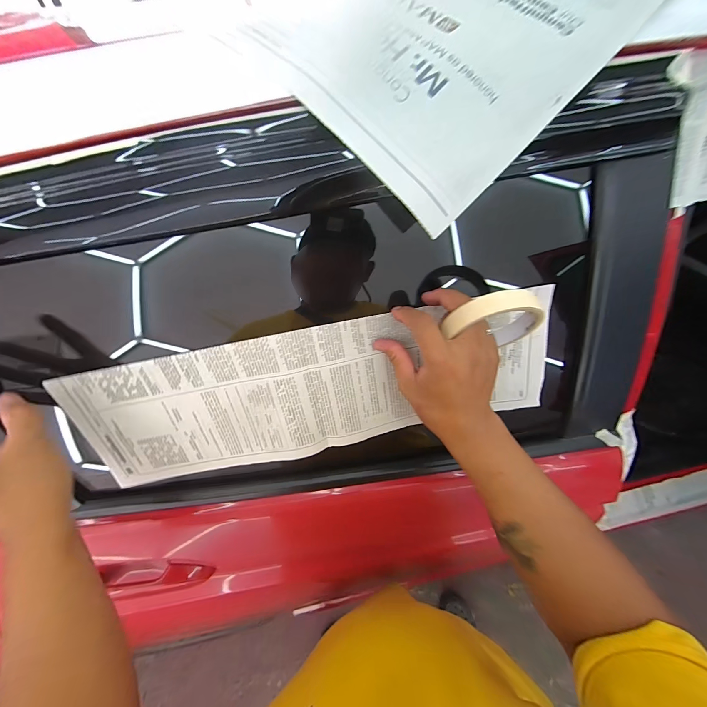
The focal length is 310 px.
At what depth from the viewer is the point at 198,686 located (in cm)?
107.2

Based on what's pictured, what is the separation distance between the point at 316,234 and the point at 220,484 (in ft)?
1.641

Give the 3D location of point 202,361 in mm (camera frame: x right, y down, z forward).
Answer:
(-159, 8, 324)

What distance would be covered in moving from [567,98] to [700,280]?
1.291 m

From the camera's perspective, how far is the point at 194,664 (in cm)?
110.6

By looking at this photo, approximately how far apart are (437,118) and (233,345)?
27.2 centimetres

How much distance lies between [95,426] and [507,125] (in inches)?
19.68

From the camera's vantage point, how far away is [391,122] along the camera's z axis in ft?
0.791

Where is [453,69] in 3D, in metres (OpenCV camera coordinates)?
(0.078, -0.224, 0.242)

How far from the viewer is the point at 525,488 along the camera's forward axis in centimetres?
29.4

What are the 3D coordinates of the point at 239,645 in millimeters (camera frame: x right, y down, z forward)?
(-414, 1057, 1111)

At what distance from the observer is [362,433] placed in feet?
1.261

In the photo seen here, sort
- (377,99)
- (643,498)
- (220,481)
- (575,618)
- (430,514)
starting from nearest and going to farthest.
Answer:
(377,99) < (575,618) < (220,481) < (430,514) < (643,498)

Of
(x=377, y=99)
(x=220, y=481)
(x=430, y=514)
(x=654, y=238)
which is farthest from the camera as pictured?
(x=430, y=514)

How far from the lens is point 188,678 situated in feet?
3.573

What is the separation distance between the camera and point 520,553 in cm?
29.5

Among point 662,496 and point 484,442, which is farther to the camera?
point 662,496

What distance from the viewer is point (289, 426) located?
1.177 ft

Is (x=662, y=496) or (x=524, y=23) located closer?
(x=524, y=23)

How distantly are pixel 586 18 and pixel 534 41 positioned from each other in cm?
4.8

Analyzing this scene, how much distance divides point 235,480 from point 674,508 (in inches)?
55.23

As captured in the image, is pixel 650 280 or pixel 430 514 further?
pixel 430 514

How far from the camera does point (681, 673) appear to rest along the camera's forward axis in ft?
0.736
